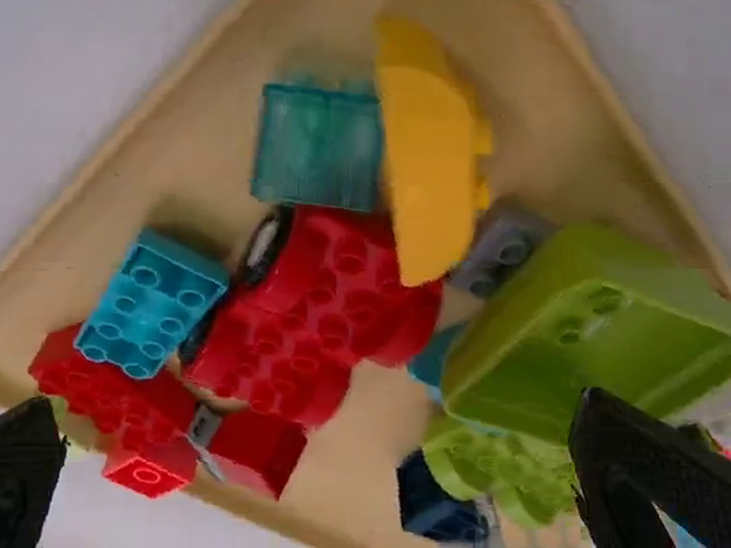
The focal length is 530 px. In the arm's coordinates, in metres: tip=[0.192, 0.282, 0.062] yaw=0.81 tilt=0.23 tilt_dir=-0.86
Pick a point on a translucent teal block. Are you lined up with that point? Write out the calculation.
Translucent teal block: at (317, 147)
Spot straight below the gripper: (319, 207)
Offset right in the image: about 0.000 m
Offset up in the image: about 0.018 m
Image right, in the arm's axes = (cos(yaw), sin(yaw)) = (cos(0.81), sin(0.81)) = (0.689, 0.724)
Image up, in the arm's axes = (-sin(yaw), cos(yaw)) = (-0.724, 0.689)
Move = offset right * image right + offset up * image up = 0.000 * (0.689, 0.724) + 0.018 * (-0.724, 0.689) = (-0.013, 0.012) m
New position = tip + move = (0.192, 0.282) + (-0.013, 0.012) = (0.179, 0.294) m
Length of the move = sqrt((-0.013)^2 + 0.012^2) = 0.018 m
Lined up (within 0.02 m)? 0.018 < 0.02, so yes
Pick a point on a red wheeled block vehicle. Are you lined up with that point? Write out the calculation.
Red wheeled block vehicle: at (315, 305)
Spot straight below the gripper: (319, 207)
Offset right in the image: about -0.001 m
Offset up in the image: about -0.037 m
Image right, in the arm's axes = (cos(yaw), sin(yaw)) = (cos(0.81), sin(0.81)) = (0.689, 0.724)
Image up, in the arm's axes = (-sin(yaw), cos(yaw)) = (-0.724, 0.689)
Move = offset right * image right + offset up * image up = -0.001 * (0.689, 0.724) + (-0.037) * (-0.724, 0.689) = (0.026, -0.026) m
New position = tip + move = (0.192, 0.282) + (0.026, -0.026) = (0.218, 0.256) m
Length of the move = sqrt(0.026^2 + (-0.026)^2) = 0.037 m
Lined up (within 0.02 m)? 0.037 >= 0.02, so no
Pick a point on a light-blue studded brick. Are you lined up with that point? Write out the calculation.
Light-blue studded brick: at (151, 302)
Spot straight below the gripper: (319, 207)
Offset right in the image: about -0.057 m
Offset up in the image: about -0.045 m
Image right, in the arm's axes = (cos(yaw), sin(yaw)) = (cos(0.81), sin(0.81)) = (0.689, 0.724)
Image up, in the arm's axes = (-sin(yaw), cos(yaw)) = (-0.724, 0.689)
Move = offset right * image right + offset up * image up = -0.057 * (0.689, 0.724) + (-0.045) * (-0.724, 0.689) = (-0.007, -0.072) m
New position = tip + move = (0.192, 0.282) + (-0.007, -0.072) = (0.185, 0.210) m
Length of the move = sqrt((-0.007)^2 + (-0.072)^2) = 0.072 m
Lined up (within 0.02 m)? 0.072 >= 0.02, so no
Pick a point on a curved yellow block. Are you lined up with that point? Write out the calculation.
Curved yellow block: at (425, 160)
Spot straight below the gripper: (319, 207)
Offset right in the image: about 0.026 m
Offset up in the image: about 0.021 m
Image right, in the arm's axes = (cos(yaw), sin(yaw)) = (cos(0.81), sin(0.81)) = (0.689, 0.724)
Image up, in the arm's axes = (-sin(yaw), cos(yaw)) = (-0.724, 0.689)
Move = offset right * image right + offset up * image up = 0.026 * (0.689, 0.724) + 0.021 * (-0.724, 0.689) = (0.003, 0.033) m
New position = tip + move = (0.192, 0.282) + (0.003, 0.033) = (0.195, 0.315) m
Length of the move = sqrt(0.003^2 + 0.033^2) = 0.033 m
Lined up (within 0.02 m)? 0.033 >= 0.02, so no
